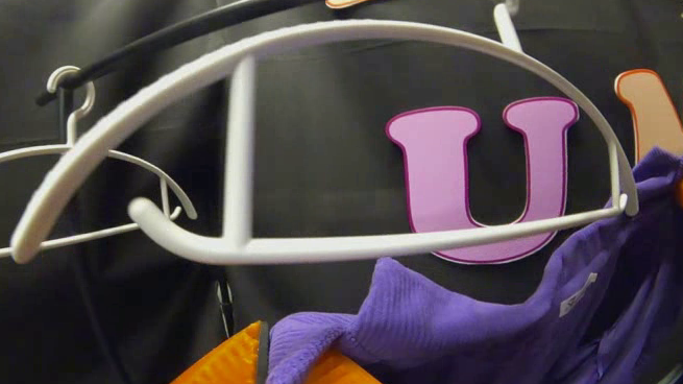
Query: Check: the black rail at column 276, row 1 nearer than 3 in to camera?
A) Yes
B) No
Result: B)
Query: What is the distance between the point at column 259, row 283 and the black rail at column 276, row 1, measured point to point?
A) 30.8 in
B) 20.5 in
Result: B)
Query: How distant is the point at column 220, row 2 from the point at column 75, row 75?
A) 106.5 in
B) 62.2 in
C) 21.2 in
D) 36.3 in
Result: C)
Query: Is the point at column 557, row 133 farther from the camera than the point at column 75, row 75?
A) No
B) Yes
Result: B)
Query: What distance is there between the point at column 297, row 204 and the point at column 116, row 104?
A) 13.9 in
B) 26.1 in
Result: A)
Query: How far from the camera would you say the point at column 243, row 285 is?
A) 6.2 in
B) 9.5 in
C) 22.6 in
D) 14.7 in
Result: C)
Query: Between the point at column 243, row 285 and the point at column 557, row 133, how far is it?
A) 77.5 in
B) 24.2 in
C) 43.3 in
Result: B)
Query: Range to the point at column 116, row 104?
A) 15.5 in
B) 24.9 in
Result: A)
